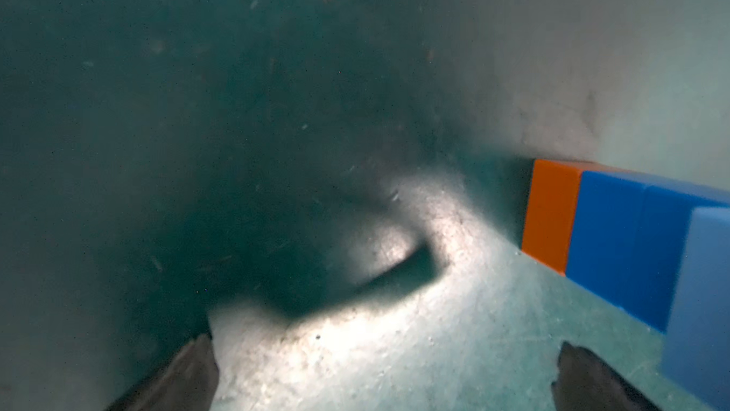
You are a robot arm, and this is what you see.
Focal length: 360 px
sideways move needed to align with the orange brick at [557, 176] in inches?
=> Right 2.1 inches.
How far is the orange brick from me, looking through this camera in inches?
=> 4.4 inches.
